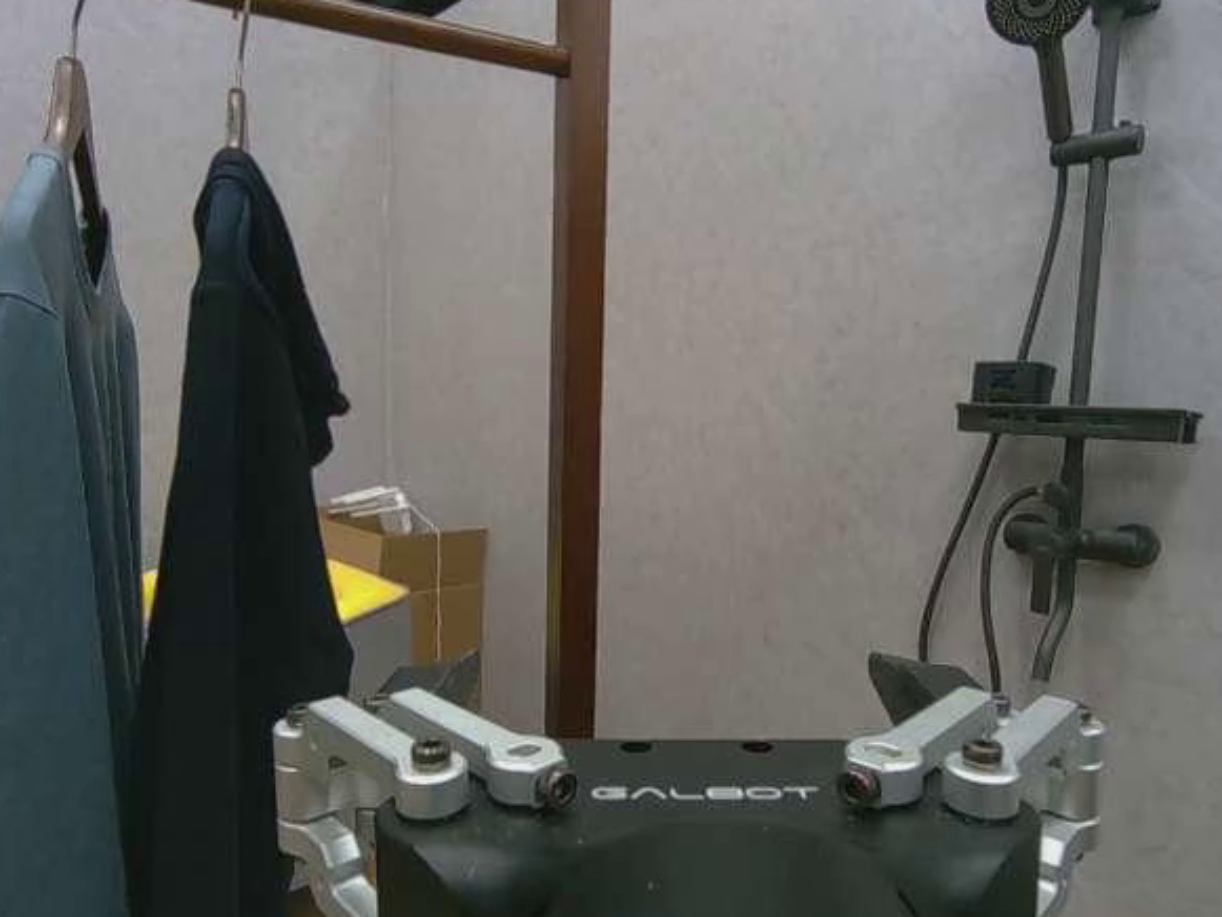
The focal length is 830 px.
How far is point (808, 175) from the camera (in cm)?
139.4
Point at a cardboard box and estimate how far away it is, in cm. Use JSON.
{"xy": [404, 558], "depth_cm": 207.8}
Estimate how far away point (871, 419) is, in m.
1.346
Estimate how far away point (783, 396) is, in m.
1.450
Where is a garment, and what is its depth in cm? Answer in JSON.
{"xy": [247, 629], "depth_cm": 51.6}
